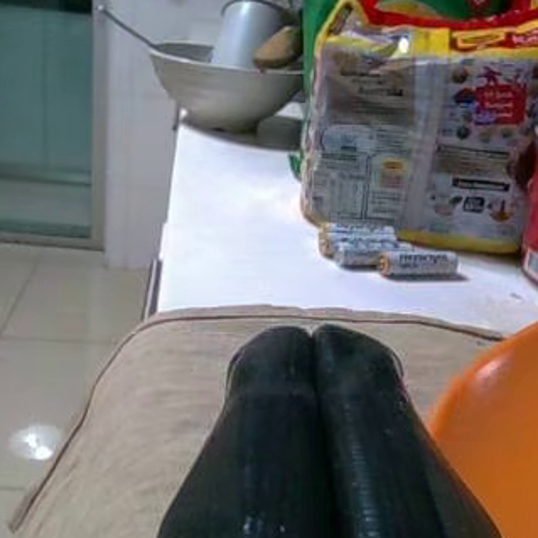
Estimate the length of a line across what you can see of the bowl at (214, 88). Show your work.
Physical span: about 11.9 cm
Edge pixels: (158, 74), (282, 106)
Apparent span = sqrt((282 - 158)^2 + (106 - 74)^2) = 128 px
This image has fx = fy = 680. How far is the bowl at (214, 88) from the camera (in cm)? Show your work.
Depth = focal length * physical span / apparent span = 680 * 11.9 / 128 = 63.2 cm
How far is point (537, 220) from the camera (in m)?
0.39
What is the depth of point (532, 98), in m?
0.39
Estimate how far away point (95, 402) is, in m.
0.29
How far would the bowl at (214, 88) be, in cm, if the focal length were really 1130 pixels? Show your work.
Depth = focal length * physical span / apparent span = 1130 * 11.9 / 128 = 105.1 cm
